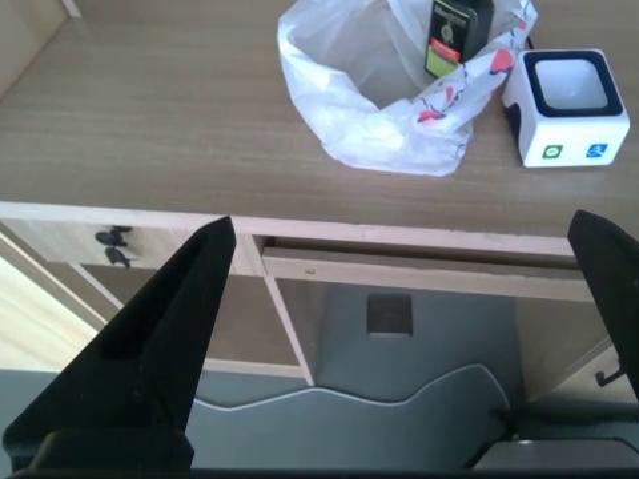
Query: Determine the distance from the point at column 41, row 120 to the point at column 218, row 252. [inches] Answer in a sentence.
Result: The real-world distance between the point at column 41, row 120 and the point at column 218, row 252 is approximately 19.8 inches.
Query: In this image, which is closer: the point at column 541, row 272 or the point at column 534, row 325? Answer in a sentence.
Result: Weighing the point at column 541, row 272 against the point at column 534, row 325 for camera distance, the nearer is the point at column 541, row 272.
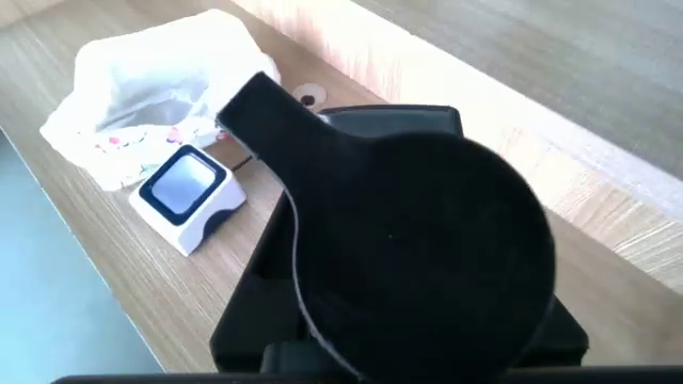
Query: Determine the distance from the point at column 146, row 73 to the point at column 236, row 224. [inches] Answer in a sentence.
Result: The real-world distance between the point at column 146, row 73 and the point at column 236, row 224 is approximately 12.1 inches.
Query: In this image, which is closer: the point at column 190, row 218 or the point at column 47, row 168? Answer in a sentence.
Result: Weighing the point at column 190, row 218 against the point at column 47, row 168 for camera distance, the nearer is the point at column 190, row 218.
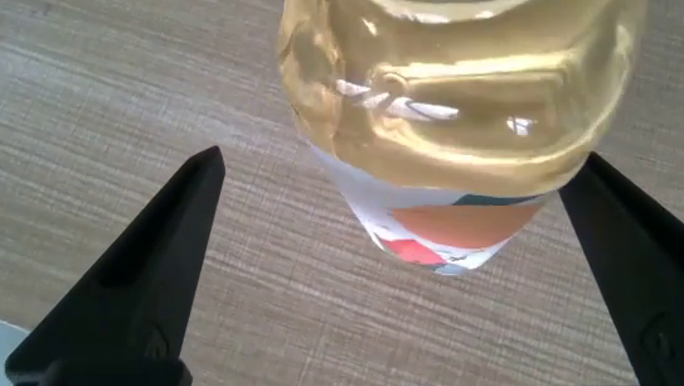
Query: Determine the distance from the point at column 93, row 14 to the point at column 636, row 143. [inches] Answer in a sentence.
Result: The real-world distance between the point at column 93, row 14 and the point at column 636, row 143 is approximately 11.9 inches.
